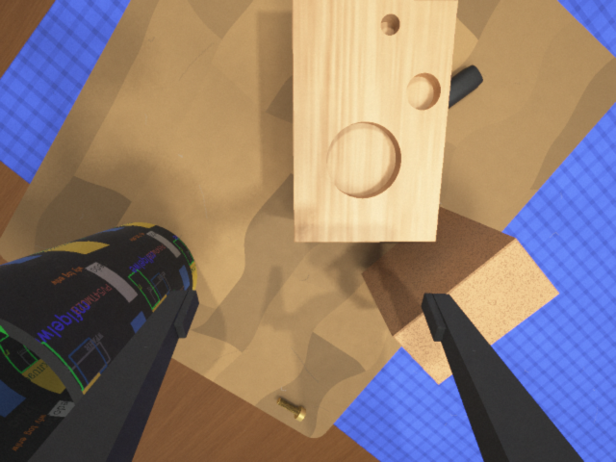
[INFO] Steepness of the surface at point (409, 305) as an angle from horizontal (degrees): 90 degrees
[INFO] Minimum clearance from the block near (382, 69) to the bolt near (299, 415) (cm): 16.1 centimetres
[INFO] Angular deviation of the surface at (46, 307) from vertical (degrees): 2 degrees
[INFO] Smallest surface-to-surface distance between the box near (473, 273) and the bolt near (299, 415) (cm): 12.2 centimetres
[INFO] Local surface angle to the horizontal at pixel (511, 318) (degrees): 0 degrees
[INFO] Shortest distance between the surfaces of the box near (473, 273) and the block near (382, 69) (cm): 1.1 centimetres
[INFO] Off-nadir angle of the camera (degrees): 14 degrees
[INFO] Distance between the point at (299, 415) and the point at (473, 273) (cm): 20.8 centimetres
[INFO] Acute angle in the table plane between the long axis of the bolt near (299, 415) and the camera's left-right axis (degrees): 36 degrees
